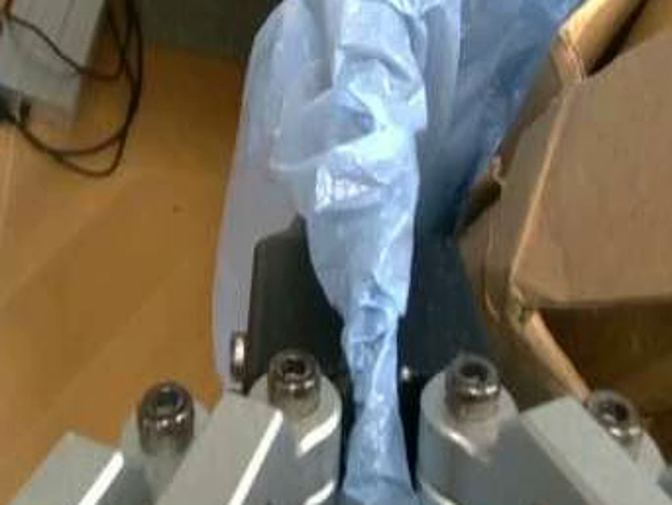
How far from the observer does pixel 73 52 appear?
3.321ft

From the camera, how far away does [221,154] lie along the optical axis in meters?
1.11

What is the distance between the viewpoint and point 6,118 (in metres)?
0.97

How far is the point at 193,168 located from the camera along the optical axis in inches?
42.41

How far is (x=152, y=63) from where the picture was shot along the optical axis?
3.671 ft

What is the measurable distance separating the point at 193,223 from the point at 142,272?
0.357 feet

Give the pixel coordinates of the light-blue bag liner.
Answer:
[356, 197]

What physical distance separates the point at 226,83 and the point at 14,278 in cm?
45.8

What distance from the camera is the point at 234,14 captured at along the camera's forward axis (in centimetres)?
111.5

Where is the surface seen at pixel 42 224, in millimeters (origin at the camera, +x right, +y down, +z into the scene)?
(-443, -31, 938)

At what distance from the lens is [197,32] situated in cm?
114.0

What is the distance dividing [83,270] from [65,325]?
2.79 inches

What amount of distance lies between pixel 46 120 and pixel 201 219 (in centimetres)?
27.6

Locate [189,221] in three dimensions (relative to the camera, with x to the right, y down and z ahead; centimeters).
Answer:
(-23.9, -3.9, 103.7)

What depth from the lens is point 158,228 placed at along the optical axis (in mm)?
1012
